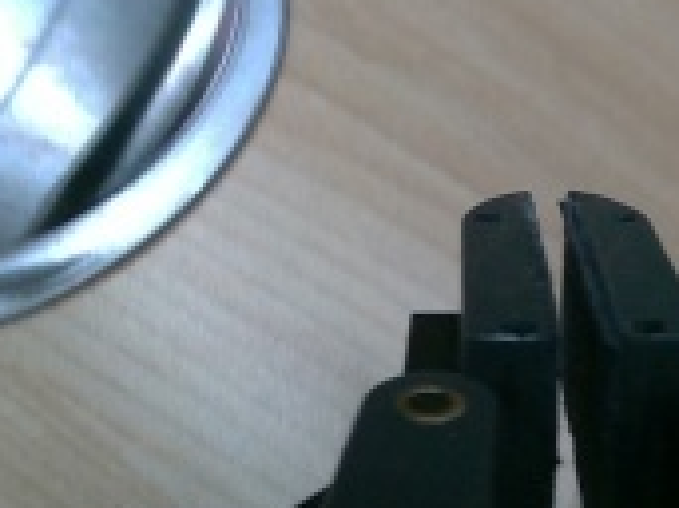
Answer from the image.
Find out if the spot at (260, 212) is farther than 10 inches from the camera
Answer:
No.
Give the depth of the spot at (236, 85) relative to the camera. No need to be exact.
Answer:
The spot at (236, 85) sits about 7 inches away.
The spot at (236, 85) from the spot at (355, 89), distance? No need to be exact.
Answer:
Around 1 inch, point to point.
